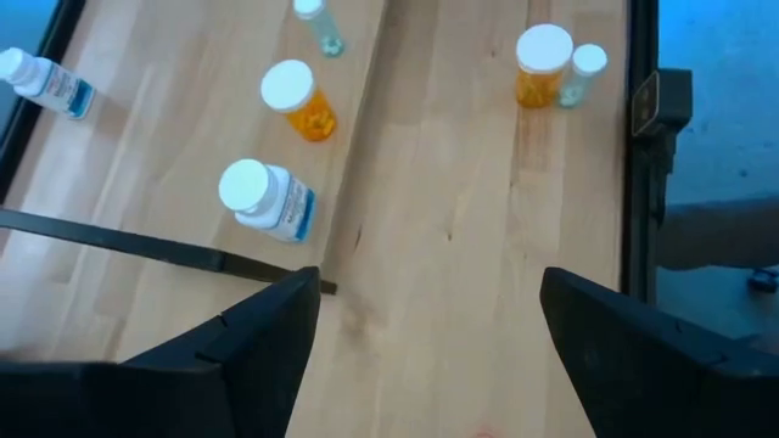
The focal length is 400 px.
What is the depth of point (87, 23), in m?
0.555
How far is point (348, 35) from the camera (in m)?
0.399
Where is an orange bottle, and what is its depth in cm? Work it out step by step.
Position in the image: (293, 96)
Edge pixels: (270, 68), (332, 130)
Size in the image = sqrt((332 - 270)**2 + (130 - 68)**2) = 88 px
True size ~ 7.5 cm
Depth = focal length * true size / size in the image = 400 * 7.5 / 88 = 34.1 cm
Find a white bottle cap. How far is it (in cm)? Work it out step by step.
Position in the image: (544, 43)
Edge pixels: (516, 48), (572, 48)
Size in the image = 572 - 516 = 56 px
True size ~ 4.5 cm
Depth = focal length * true size / size in the image = 400 * 4.5 / 56 = 32.1 cm
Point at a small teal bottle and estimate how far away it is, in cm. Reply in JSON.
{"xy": [323, 23], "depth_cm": 35.6}
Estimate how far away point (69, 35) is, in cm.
55.4
